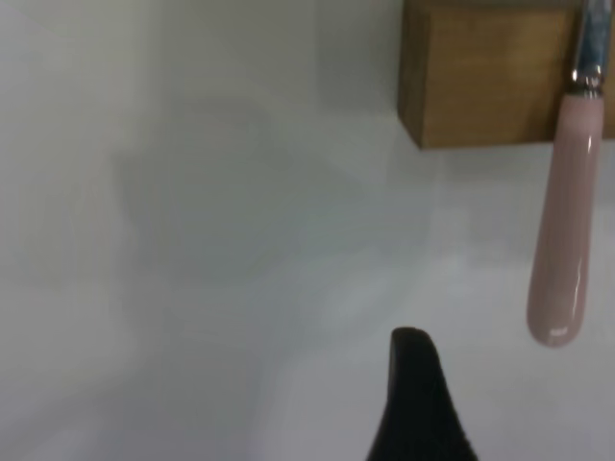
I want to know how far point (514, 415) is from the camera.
It's roughly 22.6 centimeters from the lens.

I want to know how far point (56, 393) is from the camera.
It's roughly 20.7 centimeters from the lens.

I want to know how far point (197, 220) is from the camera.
It's roughly 18.1 centimeters from the lens.

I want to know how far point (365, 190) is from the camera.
It's roughly 18.0 centimeters from the lens.

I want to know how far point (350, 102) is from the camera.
It's roughly 16.7 centimeters from the lens.

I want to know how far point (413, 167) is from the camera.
It's roughly 17.8 centimeters from the lens.

